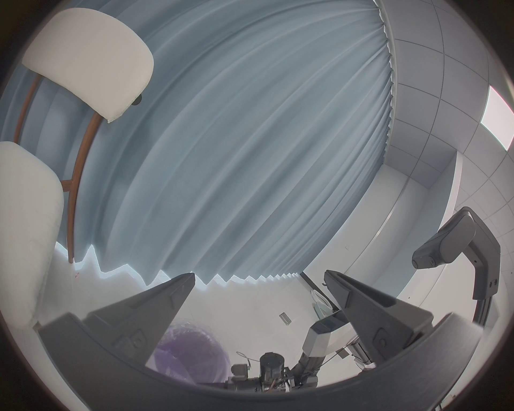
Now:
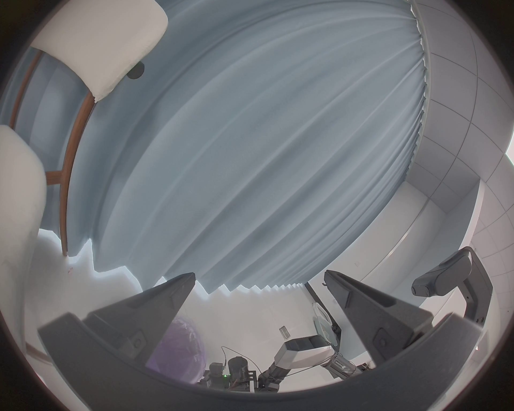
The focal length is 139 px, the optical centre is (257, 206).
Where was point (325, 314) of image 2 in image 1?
[324, 299]
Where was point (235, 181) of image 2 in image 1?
[214, 174]
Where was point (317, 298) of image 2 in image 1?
[314, 285]
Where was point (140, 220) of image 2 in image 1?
[139, 217]
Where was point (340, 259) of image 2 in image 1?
[330, 244]
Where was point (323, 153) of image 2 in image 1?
[286, 144]
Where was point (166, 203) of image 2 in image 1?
[161, 200]
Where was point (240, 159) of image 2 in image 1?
[216, 156]
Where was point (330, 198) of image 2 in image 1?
[304, 184]
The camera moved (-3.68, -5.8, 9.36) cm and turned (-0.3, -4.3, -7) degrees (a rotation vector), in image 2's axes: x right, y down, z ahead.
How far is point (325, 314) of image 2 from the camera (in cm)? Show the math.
Same point in image 1: (324, 299)
Lens distortion: too large to triangulate
Depth by eye ~ 178.2 cm
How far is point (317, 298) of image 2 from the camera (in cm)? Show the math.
Same point in image 1: (314, 285)
Lens distortion: too large to triangulate
Depth by eye ~ 206.6 cm
